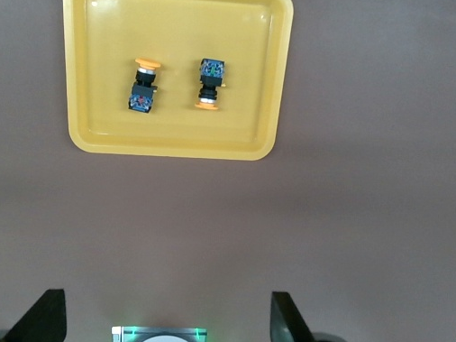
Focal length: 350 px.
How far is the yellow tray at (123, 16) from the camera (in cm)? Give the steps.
True span ≈ 33.4 cm
Opposite edges: (66, 59), (284, 71)
Span in the image = √((284 − 66)² + (71 − 59)²) = 218 px
Depth = focal length × true span / span in the image = 350 × 33.4 / 218 = 53.6 cm
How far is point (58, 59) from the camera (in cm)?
54.3
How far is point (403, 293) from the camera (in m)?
0.732
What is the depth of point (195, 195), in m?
0.631
